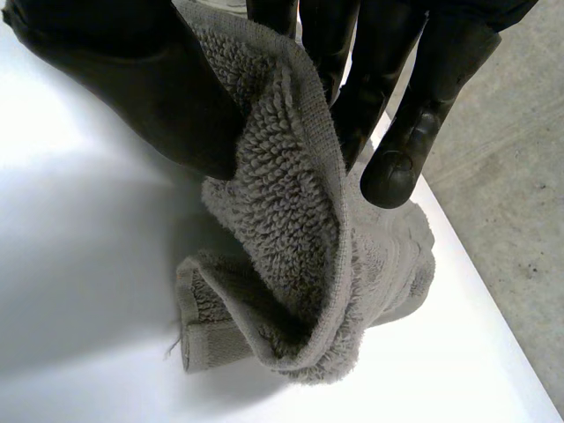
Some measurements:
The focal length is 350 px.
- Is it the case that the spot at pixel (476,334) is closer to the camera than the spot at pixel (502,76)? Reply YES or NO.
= YES
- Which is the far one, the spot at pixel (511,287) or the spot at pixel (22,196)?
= spot at pixel (511,287)
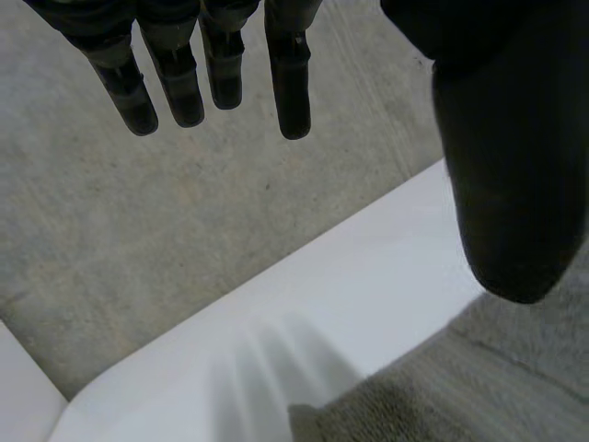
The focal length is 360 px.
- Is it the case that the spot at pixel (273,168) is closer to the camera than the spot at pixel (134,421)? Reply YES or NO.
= NO
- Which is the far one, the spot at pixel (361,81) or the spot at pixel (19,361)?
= spot at pixel (361,81)
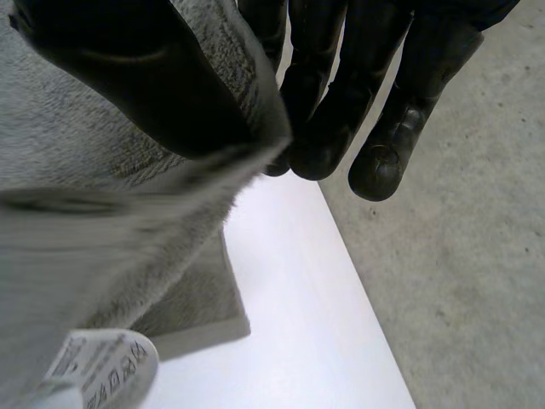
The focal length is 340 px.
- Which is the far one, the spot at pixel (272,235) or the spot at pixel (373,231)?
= spot at pixel (373,231)
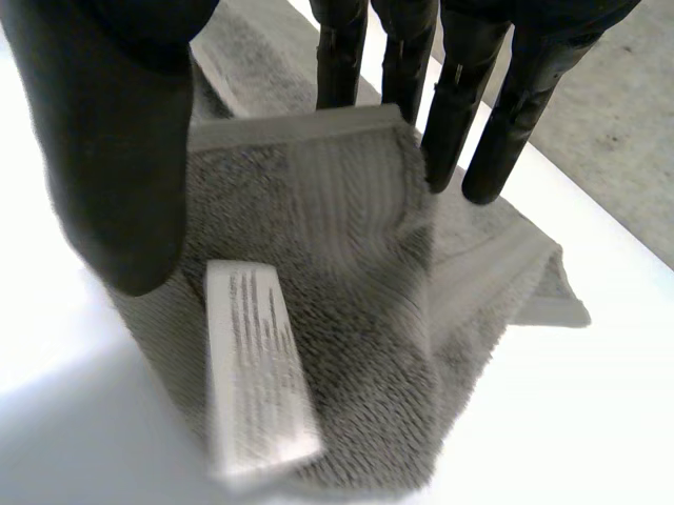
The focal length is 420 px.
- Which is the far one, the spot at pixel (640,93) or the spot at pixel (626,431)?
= spot at pixel (640,93)
